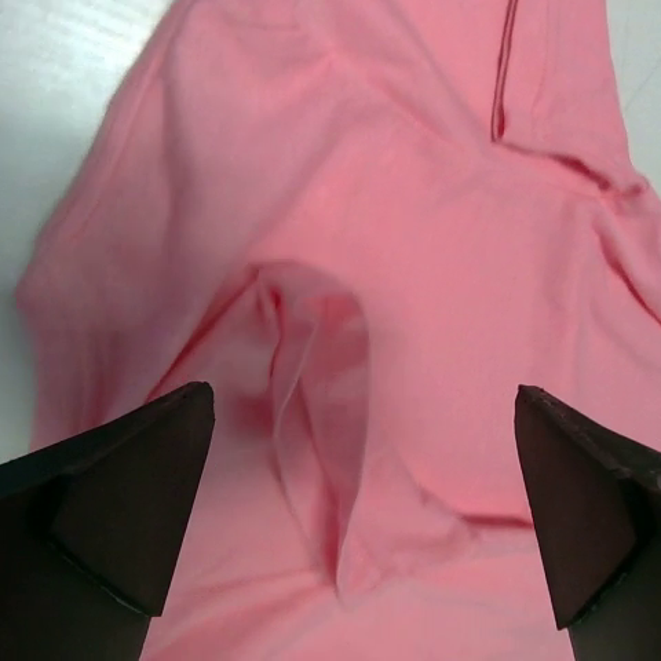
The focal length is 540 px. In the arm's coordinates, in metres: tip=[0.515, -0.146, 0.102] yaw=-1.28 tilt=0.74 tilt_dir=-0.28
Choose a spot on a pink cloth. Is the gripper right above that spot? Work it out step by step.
Pink cloth: pixel (405, 276)
Where the gripper would land: (283, 328)
Gap right in the image ≈ 0.055 m
Gap up in the image ≈ 0.017 m
Image right, in the arm's axes = (cos(yaw), sin(yaw)) = (cos(-1.28), sin(-1.28)) = (0.287, -0.958)
Image up, in the arm's axes = (-sin(yaw), cos(yaw)) = (0.958, 0.287)
Move = gap right * image right + gap up * image up = 0.055 * (0.287, -0.958) + 0.017 * (0.958, 0.287) = (0.032, -0.048) m
New position = tip + move = (0.515, -0.146) + (0.032, -0.048) = (0.547, -0.194) m
Distance to move = sqrt(0.032^2 + (-0.048)^2) = 0.058 m
Lined up (within 0.02 m)? 0.058 >= 0.02, so no
